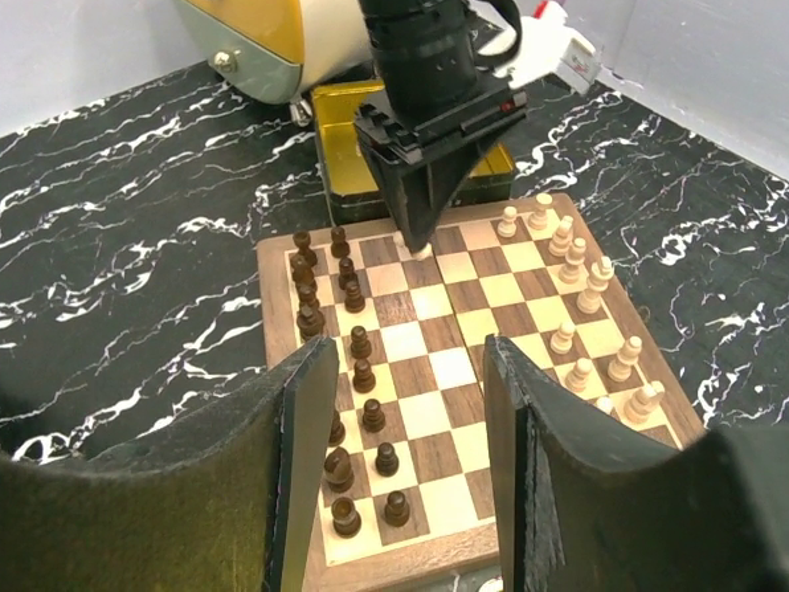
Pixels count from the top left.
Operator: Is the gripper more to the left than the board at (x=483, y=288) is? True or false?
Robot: True
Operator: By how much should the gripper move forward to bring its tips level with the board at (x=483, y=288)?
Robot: 8.3 in
